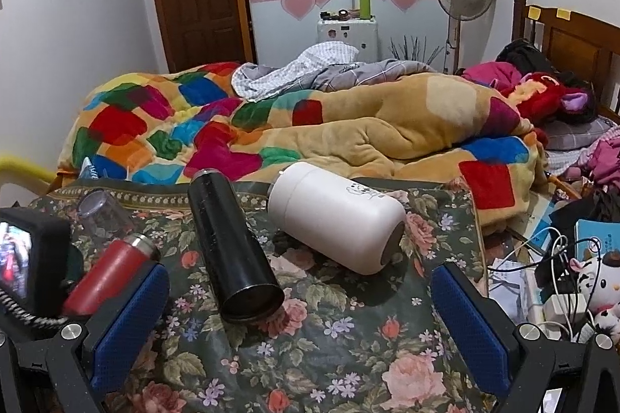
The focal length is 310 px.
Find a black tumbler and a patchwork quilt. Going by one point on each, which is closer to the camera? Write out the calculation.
Black tumbler: at (249, 294), depth: about 26.2 cm
Patchwork quilt: at (145, 128), depth: about 78.4 cm
Compare the depths: 26.2 < 78.4
Closer: black tumbler
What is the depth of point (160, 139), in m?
0.79
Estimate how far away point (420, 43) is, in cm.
193.3
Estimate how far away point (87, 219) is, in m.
0.33
